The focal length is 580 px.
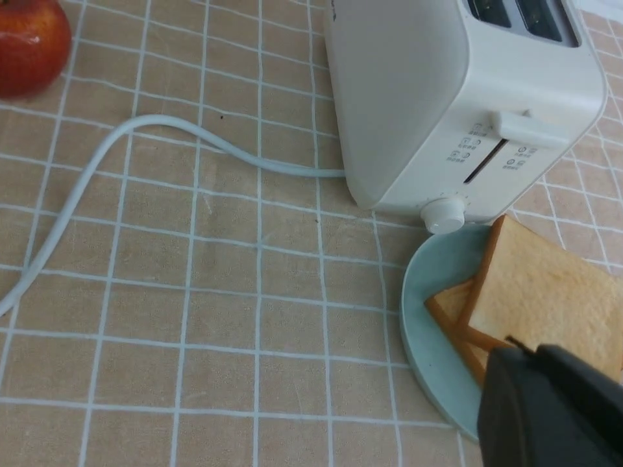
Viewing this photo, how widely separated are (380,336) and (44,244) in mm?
233

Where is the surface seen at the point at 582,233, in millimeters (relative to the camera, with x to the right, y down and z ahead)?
(256, 0, 562)

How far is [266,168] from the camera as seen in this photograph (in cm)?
45.1

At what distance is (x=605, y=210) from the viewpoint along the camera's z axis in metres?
0.595

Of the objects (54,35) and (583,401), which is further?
(54,35)

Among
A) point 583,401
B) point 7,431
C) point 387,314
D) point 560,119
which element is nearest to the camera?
point 583,401

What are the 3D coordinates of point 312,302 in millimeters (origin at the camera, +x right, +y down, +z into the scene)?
(1, 49, 415)

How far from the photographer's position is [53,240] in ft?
1.153

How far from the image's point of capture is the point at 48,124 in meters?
0.392

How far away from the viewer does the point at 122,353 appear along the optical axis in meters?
0.341

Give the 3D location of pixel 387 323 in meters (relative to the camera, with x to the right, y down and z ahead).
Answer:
(0.056, 0.066, 0.432)

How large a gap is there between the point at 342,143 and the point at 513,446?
1.247 feet

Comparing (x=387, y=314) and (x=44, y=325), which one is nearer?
(x=44, y=325)

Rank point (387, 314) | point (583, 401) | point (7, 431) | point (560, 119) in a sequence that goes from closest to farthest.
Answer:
point (583, 401)
point (7, 431)
point (560, 119)
point (387, 314)

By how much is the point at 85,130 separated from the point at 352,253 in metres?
0.211

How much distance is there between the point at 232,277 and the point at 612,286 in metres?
0.300

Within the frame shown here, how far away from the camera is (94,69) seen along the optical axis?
16.94 inches

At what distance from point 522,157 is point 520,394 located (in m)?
0.330

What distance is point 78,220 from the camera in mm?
368

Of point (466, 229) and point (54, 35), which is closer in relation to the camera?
point (54, 35)

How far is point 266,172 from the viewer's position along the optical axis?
45.2 centimetres

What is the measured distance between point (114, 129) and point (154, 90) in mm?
58

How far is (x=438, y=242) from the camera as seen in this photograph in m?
0.468
